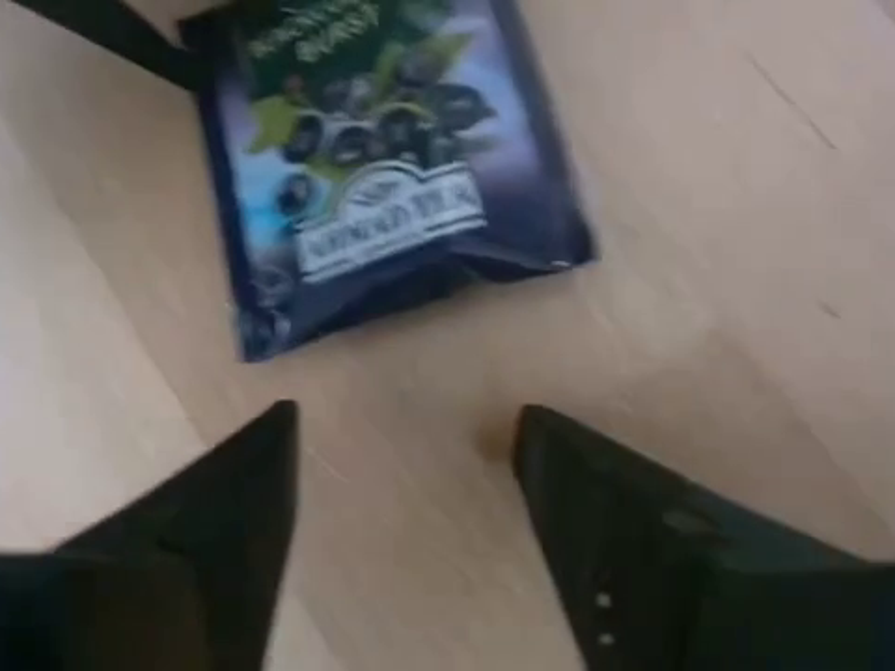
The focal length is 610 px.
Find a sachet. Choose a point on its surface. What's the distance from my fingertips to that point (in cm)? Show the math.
Where the fingertips would meet: pixel (423, 437), depth ≈ 10.9 cm
Sachet: pixel (383, 170), depth ≈ 10.1 cm
Forward = object depth - fingertip depth = 10.1 - 10.9 = -0.8 cm
Right of the fingertips ≈ -0.7 cm
Down from the fingertips ≈ -4.6 cm
Total distance = √(forward² + right² + down²) = √((-0.8)² + (-0.7)² + (-4.6)²) = 4.7 cm
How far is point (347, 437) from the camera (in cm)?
11.2
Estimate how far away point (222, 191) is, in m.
0.110
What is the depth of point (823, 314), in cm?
9.4
